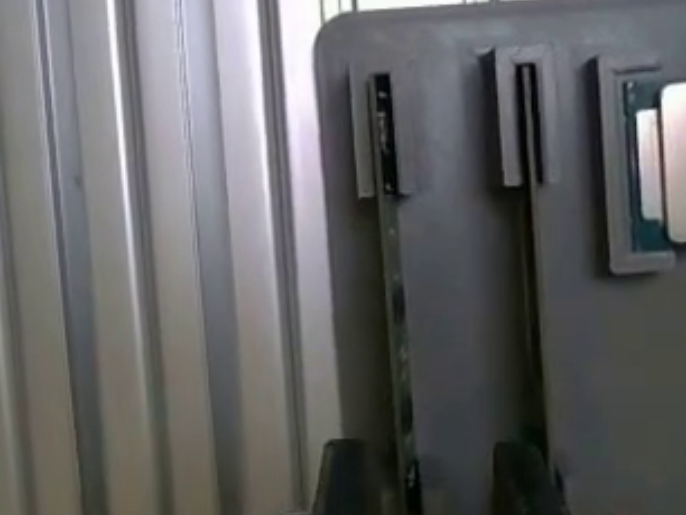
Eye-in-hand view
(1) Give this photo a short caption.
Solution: Thin boards standing in a grey slotted holder
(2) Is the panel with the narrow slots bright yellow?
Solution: No, the panel with the slots is dark grey.
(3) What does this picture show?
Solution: A close-up shows a dark grey panel holding thin boards in slots and a chip-like piece with a metal top at the right edge, beside a ridged, light-coloured surface.
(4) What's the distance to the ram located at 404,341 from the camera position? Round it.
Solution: Approximately 24 centimeters.
